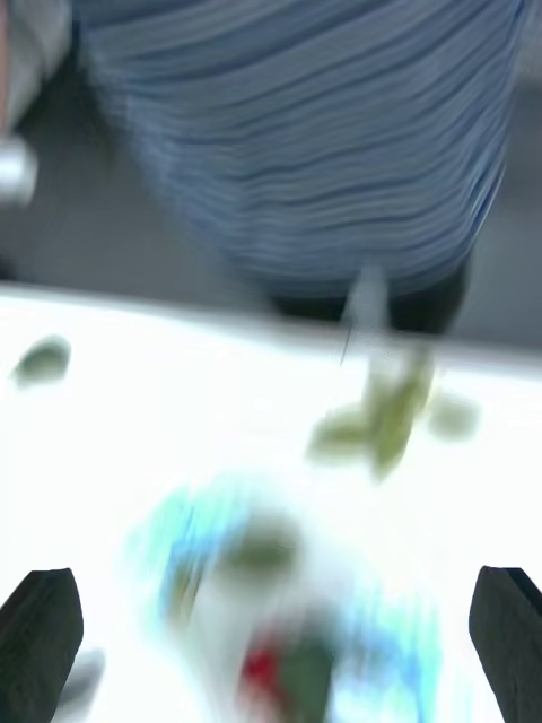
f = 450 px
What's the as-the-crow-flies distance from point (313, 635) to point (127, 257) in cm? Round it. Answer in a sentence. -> The distance is about 161 centimeters.
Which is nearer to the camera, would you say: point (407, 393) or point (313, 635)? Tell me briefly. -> Point (313, 635), it seems.
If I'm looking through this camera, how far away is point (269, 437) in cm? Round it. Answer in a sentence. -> Its depth is about 48 centimeters.
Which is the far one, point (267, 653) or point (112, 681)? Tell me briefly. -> Looks like point (112, 681).
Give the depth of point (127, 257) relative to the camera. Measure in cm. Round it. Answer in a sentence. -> It's roughly 171 centimeters from the lens.
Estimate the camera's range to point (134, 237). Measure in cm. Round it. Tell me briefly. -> Looks like 174 centimeters.
